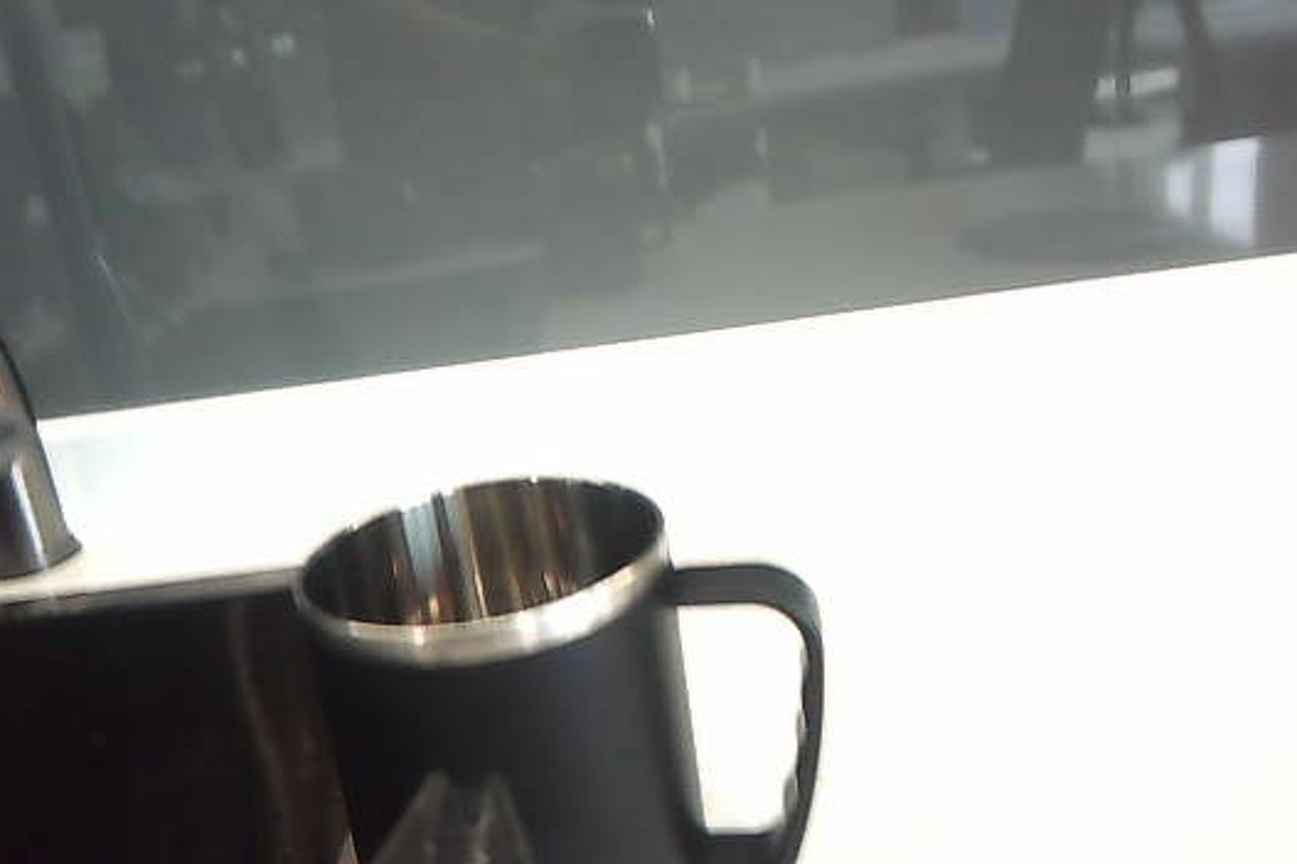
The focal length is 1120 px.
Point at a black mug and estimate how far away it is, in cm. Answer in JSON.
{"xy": [419, 592], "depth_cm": 27.9}
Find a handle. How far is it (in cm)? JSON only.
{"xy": [732, 860], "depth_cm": 25.9}
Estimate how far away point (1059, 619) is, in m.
0.40
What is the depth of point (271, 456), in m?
0.62
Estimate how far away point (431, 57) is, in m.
0.58
